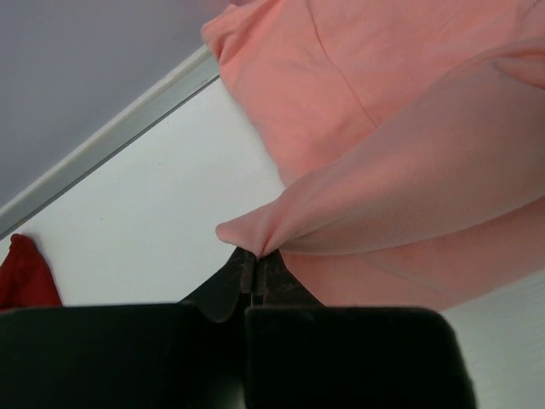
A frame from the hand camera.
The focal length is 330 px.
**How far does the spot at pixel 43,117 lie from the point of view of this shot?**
It's about 30.1 cm away.

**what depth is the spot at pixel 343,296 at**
Approximately 20.4 cm.

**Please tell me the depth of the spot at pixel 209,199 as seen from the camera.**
I'd estimate 28.5 cm.

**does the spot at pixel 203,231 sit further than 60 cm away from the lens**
Nope.

